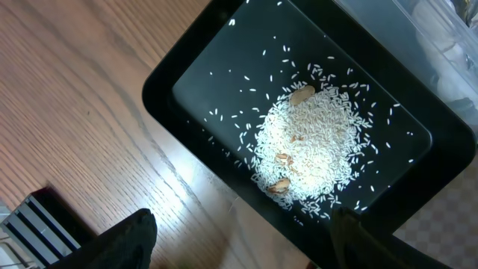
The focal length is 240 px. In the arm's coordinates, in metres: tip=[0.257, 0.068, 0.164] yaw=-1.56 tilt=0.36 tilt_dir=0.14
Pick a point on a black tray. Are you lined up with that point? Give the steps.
Black tray: pixel (225, 68)
Where the gripper would land: (248, 150)
Gap right in the picture ≈ -0.025 m
Gap up in the picture ≈ 0.088 m
Picture right, in the arm's axes = (cos(yaw), sin(yaw)) = (cos(-1.56), sin(-1.56)) = (0.011, -1.000)
Picture up, in the arm's axes = (-sin(yaw), cos(yaw)) = (1.000, 0.011)
Move = gap right × picture right + gap up × picture up = -0.025 × (0.011, -1.000) + 0.088 × (1.000, 0.011) = (0.088, 0.026) m
New position = tip + move = (0.257, 0.068) + (0.088, 0.026) = (0.345, 0.094) m
Distance to move = √(0.088² + 0.026²) = 0.092 m
Lined up (within 0.02 m)? 0.092 ≥ 0.02, so no
